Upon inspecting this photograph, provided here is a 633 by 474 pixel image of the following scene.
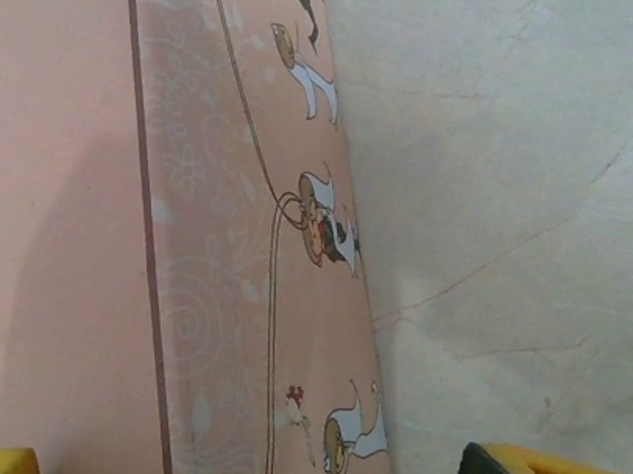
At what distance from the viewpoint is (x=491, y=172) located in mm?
153

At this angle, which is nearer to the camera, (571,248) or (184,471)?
(184,471)

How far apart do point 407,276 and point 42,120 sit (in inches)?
3.75

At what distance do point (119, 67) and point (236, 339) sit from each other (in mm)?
47

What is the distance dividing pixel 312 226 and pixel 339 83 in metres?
0.054

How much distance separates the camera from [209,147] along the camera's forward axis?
103mm

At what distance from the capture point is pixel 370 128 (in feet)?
0.546

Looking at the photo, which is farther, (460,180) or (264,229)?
(460,180)

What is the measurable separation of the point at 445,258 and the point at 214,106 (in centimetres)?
7.4

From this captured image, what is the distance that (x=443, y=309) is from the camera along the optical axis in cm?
15.4

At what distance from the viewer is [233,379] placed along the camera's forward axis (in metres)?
0.096

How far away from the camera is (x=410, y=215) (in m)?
0.159

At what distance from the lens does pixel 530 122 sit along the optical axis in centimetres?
15.0

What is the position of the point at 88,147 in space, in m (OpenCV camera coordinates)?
(-0.036, -0.014, 0.095)

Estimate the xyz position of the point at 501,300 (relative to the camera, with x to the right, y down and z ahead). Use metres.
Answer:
(0.043, 0.015, 0.148)

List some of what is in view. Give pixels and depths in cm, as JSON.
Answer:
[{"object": "table", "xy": [563, 186], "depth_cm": 14.6}]

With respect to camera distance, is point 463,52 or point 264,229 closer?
point 264,229

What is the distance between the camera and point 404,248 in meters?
0.159
